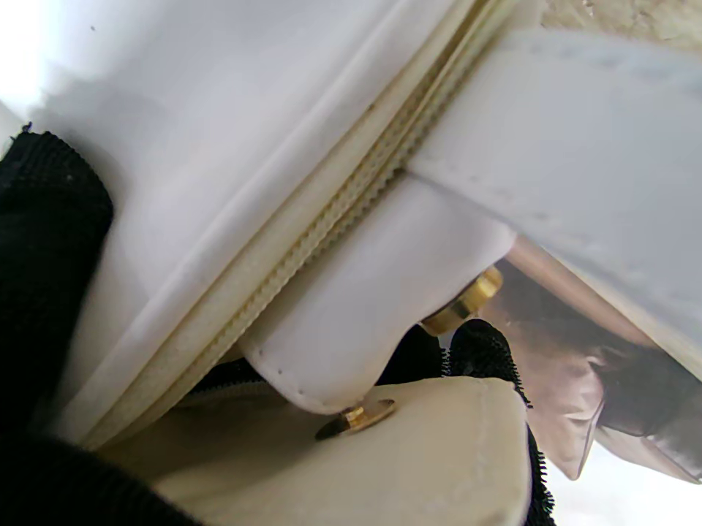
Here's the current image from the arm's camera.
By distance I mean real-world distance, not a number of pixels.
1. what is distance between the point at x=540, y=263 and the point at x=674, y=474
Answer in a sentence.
The real-world distance between the point at x=540, y=263 and the point at x=674, y=474 is approximately 289 mm.
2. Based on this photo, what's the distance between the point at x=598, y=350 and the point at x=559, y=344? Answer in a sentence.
The direct distance between the point at x=598, y=350 and the point at x=559, y=344 works out to 43 mm.
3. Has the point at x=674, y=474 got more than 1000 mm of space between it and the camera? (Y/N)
N
